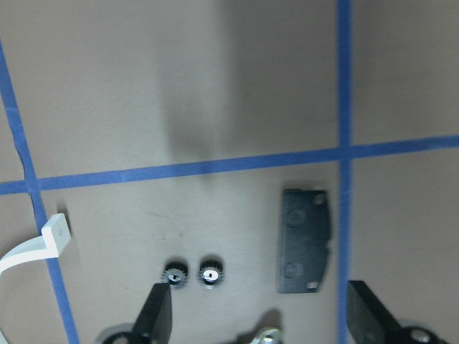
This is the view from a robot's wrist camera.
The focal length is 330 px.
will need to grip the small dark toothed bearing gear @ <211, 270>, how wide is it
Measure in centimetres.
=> Looks like 2.0 cm.
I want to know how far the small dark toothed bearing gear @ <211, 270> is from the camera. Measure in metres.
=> It's about 0.271 m away.
